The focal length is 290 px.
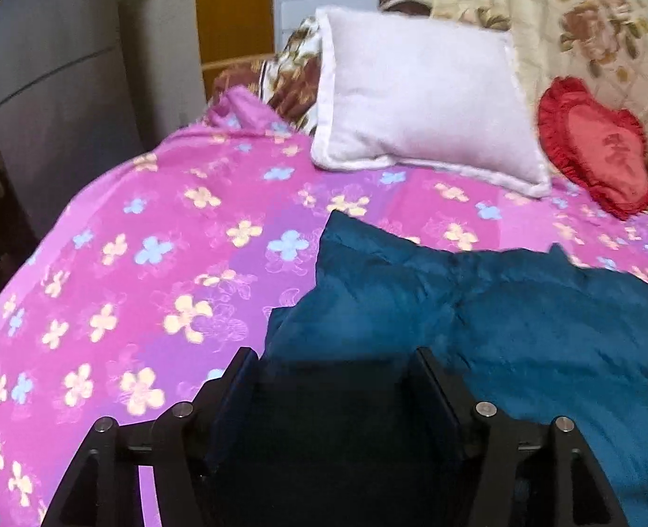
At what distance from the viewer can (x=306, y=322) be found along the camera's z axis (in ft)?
0.394

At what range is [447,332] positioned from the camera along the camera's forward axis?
4.50 inches

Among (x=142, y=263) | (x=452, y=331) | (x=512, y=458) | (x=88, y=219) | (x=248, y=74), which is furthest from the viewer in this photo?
(x=248, y=74)

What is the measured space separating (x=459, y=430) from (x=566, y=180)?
70.2 centimetres

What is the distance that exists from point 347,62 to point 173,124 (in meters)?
1.109

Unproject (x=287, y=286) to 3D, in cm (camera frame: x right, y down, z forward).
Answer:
(-3.0, 1.8, 23.5)

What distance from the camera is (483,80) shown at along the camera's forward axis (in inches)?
14.41

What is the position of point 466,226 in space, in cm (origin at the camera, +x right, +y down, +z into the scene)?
(15.7, -4.3, 29.3)

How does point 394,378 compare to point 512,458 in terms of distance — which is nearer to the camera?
point 512,458

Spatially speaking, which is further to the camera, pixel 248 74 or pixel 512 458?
pixel 248 74

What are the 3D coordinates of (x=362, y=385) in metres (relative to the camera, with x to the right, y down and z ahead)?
(0.014, 0.047, 0.104)

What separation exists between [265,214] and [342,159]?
0.147m

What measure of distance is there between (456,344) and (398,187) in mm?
273

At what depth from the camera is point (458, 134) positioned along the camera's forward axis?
1.211ft

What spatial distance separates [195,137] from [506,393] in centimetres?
56.6

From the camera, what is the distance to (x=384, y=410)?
0.096 meters

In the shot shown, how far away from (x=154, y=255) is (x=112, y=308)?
71 millimetres

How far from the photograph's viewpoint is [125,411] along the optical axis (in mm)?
151

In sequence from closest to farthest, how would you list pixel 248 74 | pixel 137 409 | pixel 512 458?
pixel 512 458 < pixel 137 409 < pixel 248 74

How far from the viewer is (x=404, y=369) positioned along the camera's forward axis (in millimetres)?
107

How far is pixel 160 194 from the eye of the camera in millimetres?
321

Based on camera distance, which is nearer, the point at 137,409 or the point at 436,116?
the point at 137,409

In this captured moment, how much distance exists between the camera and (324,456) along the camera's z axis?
8.4cm
